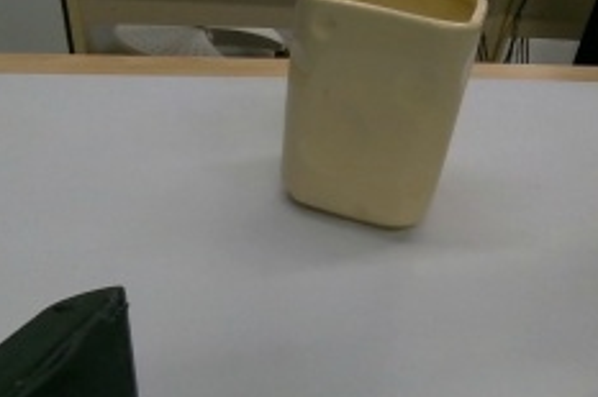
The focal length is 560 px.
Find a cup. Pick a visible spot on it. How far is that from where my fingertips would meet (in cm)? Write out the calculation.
Where the fingertips would meet: pixel (374, 311), depth ≈ 11.4 cm
Cup: pixel (388, 21), depth ≈ 22.9 cm
Ahead = object depth − fingertip depth = 22.9 − 11.4 = 11.5 cm
Right of the fingertips ≈ 1.6 cm
Down from the fingertips ≈ -11.2 cm
Total distance = √(ahead² + right² + down²) = √(11.5² + 1.6² + (-11.2)²) = 16.1 cm
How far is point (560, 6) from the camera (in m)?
1.636
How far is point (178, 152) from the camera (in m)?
0.339
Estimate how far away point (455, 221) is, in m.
0.323
